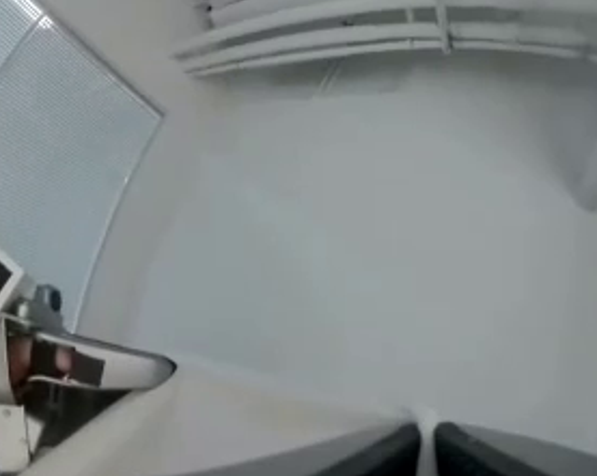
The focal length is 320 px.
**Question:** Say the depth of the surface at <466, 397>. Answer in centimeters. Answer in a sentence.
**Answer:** Relative to the camera, the surface at <466, 397> sits at a depth of 105.3 cm.

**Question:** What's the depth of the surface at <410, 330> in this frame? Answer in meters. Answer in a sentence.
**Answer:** In this image, the depth of the surface at <410, 330> is roughly 1.275 m.

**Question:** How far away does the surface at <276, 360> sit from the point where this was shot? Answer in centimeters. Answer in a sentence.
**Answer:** The range from the camera to the surface at <276, 360> is 156.5 cm.

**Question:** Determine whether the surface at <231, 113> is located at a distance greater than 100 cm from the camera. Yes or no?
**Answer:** Yes

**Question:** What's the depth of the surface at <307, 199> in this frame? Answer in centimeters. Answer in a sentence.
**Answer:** In this image, the depth of the surface at <307, 199> is roughly 184.5 cm.

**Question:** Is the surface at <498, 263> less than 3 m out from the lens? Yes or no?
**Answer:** Yes

